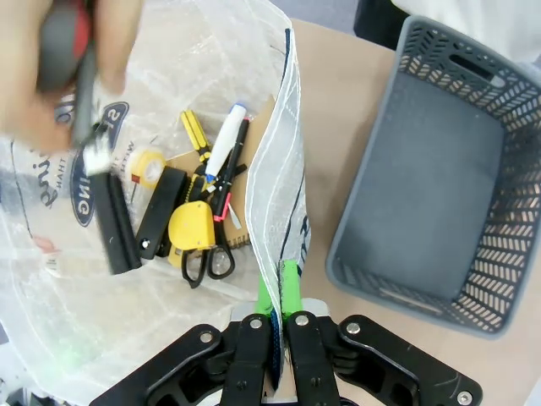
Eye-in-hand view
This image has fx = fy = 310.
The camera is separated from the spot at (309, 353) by 8 centimetres.
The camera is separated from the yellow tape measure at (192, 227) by 33 centimetres.
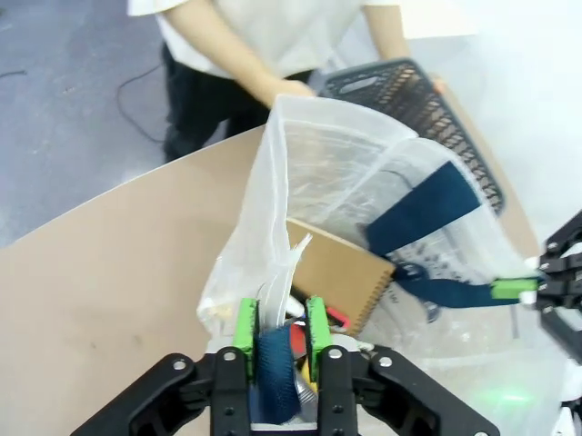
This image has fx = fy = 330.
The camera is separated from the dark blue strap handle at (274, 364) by 12 centimetres.
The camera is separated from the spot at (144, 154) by 132 centimetres.
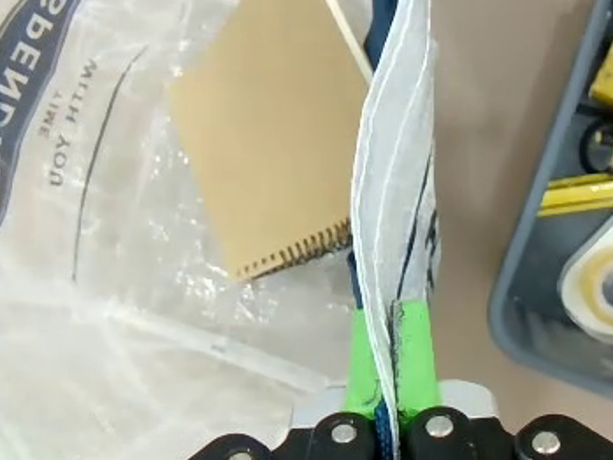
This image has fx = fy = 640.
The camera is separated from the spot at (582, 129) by 36 centimetres.
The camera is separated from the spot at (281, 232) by 32 centimetres.
